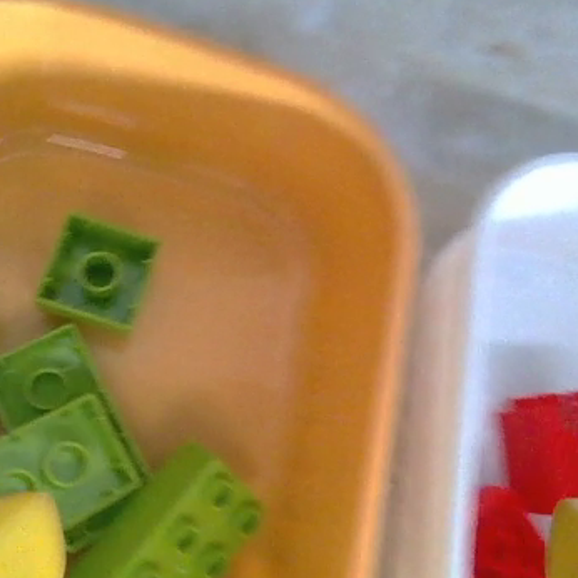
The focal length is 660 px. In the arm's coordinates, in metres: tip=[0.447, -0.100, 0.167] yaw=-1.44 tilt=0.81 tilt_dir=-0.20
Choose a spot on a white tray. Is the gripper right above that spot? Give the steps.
White tray: at (528, 219)
Where the gripper would land: (181, 511)
Error right in the picture ≈ 0.127 m
Error up in the picture ≈ 0.107 m
Picture right, in the arm's axes = (cos(yaw), sin(yaw)) = (cos(-1.44), sin(-1.44)) = (0.130, -0.991)
Picture up, in the arm's axes = (-sin(yaw), cos(yaw)) = (0.991, 0.130)
Move = error right × picture right + error up × picture up = 0.127 × (0.130, -0.991) + 0.107 × (0.991, 0.130) = (0.123, -0.112) m
Goal = tip + move = (0.447, -0.100) + (0.123, -0.112) = (0.570, -0.212) m
Distance to move = √(0.123² + (-0.112)²) = 0.166 m
Lined up (within 0.02 m)? 0.166 ≥ 0.02, so no
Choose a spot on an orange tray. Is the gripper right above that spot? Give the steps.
Orange tray: at (361, 219)
Where the gripper would land: (181, 511)
Error right in the picture ≈ 0.051 m
Error up in the picture ≈ 0.092 m
Picture right, in the arm's axes = (cos(yaw), sin(yaw)) = (cos(-1.44), sin(-1.44)) = (0.130, -0.991)
Picture up, in the arm's axes = (-sin(yaw), cos(yaw)) = (0.991, 0.130)
Move = error right × picture right + error up × picture up = 0.051 × (0.130, -0.991) + 0.092 × (0.991, 0.130) = (0.098, -0.039) m
Goal = tip + move = (0.447, -0.100) + (0.098, -0.039) = (0.545, -0.139) m
Distance to move = √(0.098² + (-0.039)²) = 0.105 m
Lined up (within 0.02 m)? 0.105 ≥ 0.02, so no
